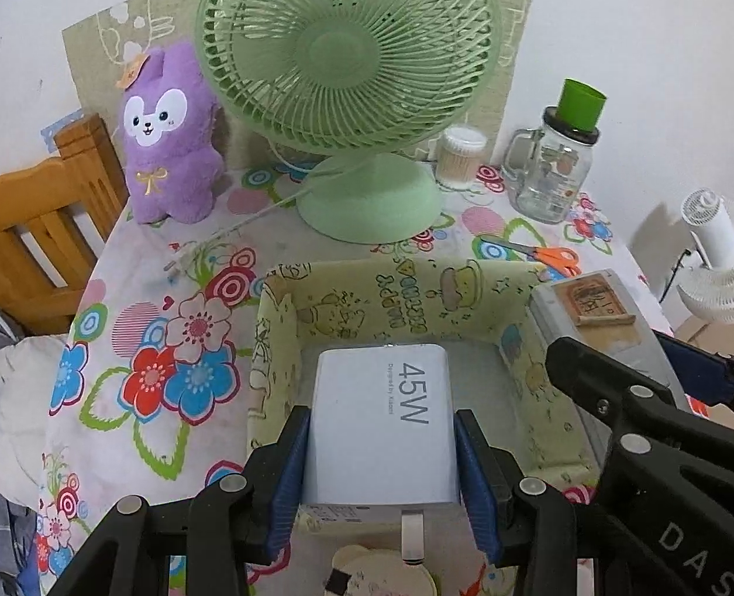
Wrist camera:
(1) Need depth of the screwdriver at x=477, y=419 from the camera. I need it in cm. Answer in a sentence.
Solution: I'd need a view that shows the screwdriver, and this one doesn't.
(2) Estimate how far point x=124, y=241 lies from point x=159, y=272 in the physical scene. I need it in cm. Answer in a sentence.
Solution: They're about 10.0 centimeters apart.
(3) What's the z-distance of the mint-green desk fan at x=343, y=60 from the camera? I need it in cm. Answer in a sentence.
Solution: I'd say 19.3 centimeters.
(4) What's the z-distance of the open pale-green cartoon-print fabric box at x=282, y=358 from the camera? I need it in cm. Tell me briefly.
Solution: Close to 21.8 centimeters.
